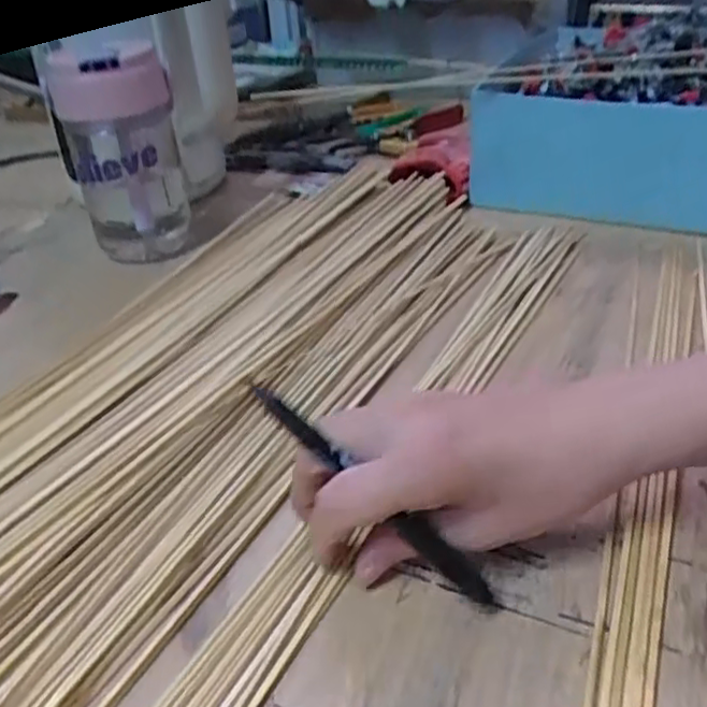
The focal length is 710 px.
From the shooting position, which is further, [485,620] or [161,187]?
[161,187]

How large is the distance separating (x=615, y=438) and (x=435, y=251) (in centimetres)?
28.5

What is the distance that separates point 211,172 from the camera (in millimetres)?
687

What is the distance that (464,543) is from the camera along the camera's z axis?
0.290 metres

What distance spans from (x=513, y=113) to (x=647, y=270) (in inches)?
6.49

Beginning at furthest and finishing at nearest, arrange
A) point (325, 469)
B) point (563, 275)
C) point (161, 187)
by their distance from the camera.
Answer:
point (161, 187)
point (563, 275)
point (325, 469)

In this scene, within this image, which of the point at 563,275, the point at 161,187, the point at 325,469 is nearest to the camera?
the point at 325,469

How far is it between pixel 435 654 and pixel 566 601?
0.060 m

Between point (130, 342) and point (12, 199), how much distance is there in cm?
36.4

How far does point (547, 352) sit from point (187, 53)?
37.2 cm

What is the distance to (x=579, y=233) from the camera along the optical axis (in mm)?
577

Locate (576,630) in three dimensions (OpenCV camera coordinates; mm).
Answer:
(89, 111, 286)

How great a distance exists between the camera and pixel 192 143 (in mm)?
649

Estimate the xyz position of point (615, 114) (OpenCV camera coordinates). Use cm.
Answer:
(21.1, -19.2, 57.4)

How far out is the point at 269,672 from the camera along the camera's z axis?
0.277 metres

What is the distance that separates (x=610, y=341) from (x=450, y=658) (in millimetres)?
247

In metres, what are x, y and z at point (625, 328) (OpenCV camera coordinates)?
(0.176, -0.016, 0.461)

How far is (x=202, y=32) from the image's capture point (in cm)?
55.7

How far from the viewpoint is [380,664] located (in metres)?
0.278

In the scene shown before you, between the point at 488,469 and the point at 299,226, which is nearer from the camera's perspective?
the point at 488,469

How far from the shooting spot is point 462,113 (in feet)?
2.878

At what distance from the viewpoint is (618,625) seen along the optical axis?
285 millimetres

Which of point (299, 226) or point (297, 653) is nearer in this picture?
point (297, 653)
